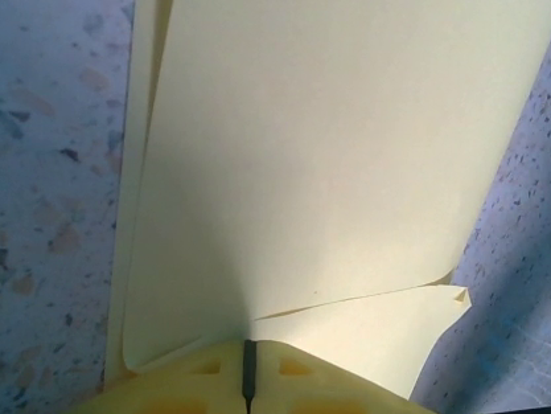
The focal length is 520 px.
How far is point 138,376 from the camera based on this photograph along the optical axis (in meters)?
0.080

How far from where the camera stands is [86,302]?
6.7 centimetres

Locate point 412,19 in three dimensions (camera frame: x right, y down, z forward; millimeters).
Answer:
(24, -33, 89)

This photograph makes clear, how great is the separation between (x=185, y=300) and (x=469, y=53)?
0.249 ft

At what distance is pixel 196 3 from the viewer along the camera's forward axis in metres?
0.060

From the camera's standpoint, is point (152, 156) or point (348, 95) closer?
point (152, 156)

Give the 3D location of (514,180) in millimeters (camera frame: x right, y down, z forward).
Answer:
(71, -8, 156)

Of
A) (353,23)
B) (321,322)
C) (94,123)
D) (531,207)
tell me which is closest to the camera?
(94,123)

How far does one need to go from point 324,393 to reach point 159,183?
0.119ft

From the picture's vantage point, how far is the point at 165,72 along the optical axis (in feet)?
0.201

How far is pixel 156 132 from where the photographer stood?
64 millimetres

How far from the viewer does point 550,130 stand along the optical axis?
0.525ft

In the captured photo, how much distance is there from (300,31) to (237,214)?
1.14 inches

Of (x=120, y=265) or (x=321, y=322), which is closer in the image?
(x=120, y=265)

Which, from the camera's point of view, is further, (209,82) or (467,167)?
(467,167)

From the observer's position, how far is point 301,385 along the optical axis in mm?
74

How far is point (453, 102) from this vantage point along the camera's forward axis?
4.33 inches

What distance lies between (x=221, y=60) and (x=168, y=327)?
1.62 inches

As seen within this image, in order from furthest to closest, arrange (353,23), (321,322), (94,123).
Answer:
1. (321,322)
2. (353,23)
3. (94,123)

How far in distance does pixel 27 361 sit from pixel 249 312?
0.038 meters

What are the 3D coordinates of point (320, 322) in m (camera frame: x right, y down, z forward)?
(0.009, 0.024, 0.110)

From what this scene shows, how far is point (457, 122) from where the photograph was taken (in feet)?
0.377
